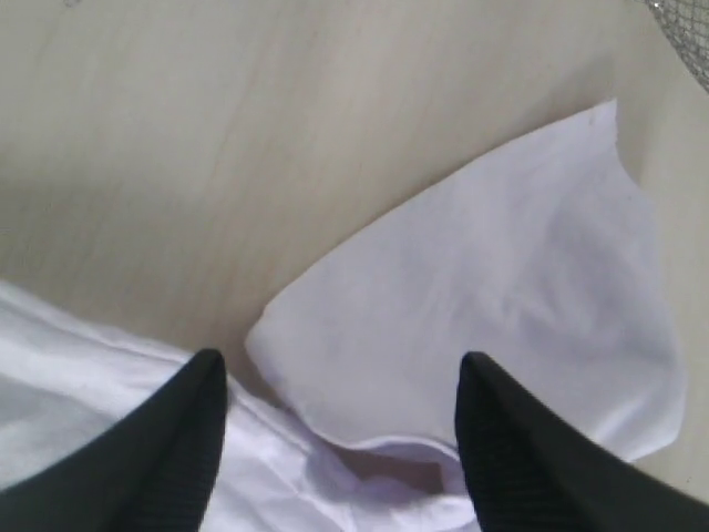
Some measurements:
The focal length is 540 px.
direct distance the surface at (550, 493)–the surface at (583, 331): 14 centimeters.
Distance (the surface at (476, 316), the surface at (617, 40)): 12 centimeters.
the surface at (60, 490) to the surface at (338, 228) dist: 10 centimeters.
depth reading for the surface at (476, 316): 18 centimeters.
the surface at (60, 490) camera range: 7 centimeters.
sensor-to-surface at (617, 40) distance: 22 centimeters.
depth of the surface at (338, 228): 16 centimeters.
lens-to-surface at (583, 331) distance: 20 centimeters.
